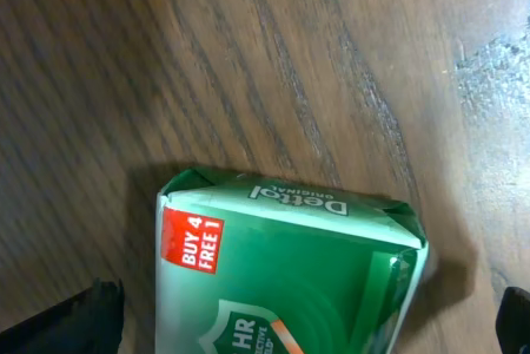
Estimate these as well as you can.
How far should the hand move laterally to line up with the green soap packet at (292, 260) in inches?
0.1 in left
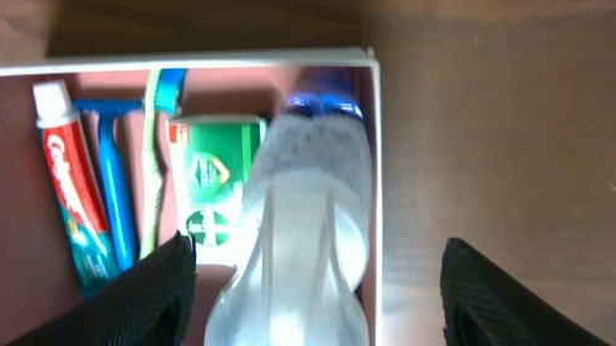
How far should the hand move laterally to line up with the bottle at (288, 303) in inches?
0.2 in left
